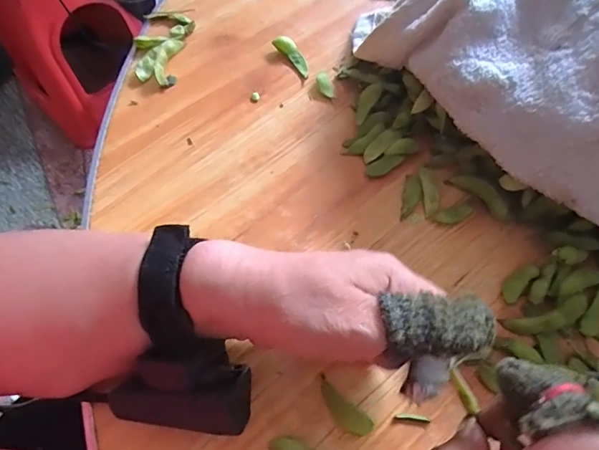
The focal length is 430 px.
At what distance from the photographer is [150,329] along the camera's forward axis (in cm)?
22.2

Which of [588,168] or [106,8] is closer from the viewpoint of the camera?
[588,168]

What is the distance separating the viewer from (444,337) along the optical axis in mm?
180

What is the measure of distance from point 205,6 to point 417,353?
15.18 inches

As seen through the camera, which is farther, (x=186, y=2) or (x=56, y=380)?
(x=186, y=2)

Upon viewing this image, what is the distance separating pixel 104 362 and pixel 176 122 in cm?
20.3

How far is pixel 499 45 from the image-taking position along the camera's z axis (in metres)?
0.269

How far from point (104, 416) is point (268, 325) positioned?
0.135 meters

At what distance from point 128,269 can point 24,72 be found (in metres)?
1.303

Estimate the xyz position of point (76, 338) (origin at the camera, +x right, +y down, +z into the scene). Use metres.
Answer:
(-0.118, 0.060, 0.227)

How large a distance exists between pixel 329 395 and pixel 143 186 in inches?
7.99

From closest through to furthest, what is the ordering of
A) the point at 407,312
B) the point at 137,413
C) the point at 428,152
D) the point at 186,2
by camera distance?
the point at 407,312, the point at 137,413, the point at 428,152, the point at 186,2

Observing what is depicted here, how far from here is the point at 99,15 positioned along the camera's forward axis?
108.8 cm

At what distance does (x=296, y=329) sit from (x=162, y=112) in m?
0.253

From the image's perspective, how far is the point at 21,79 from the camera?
125.3cm

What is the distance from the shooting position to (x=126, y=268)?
22.4 centimetres

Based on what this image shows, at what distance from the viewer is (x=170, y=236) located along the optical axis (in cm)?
22.3

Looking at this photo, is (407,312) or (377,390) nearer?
(407,312)

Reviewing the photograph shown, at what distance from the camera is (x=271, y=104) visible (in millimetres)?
364

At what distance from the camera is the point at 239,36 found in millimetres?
406

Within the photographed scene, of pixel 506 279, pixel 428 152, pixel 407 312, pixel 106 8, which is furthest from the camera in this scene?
pixel 106 8

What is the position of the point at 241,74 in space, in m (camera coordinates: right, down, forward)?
(-0.052, -0.134, 0.386)

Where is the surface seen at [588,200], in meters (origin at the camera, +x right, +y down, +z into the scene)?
(0.166, -0.014, 0.247)
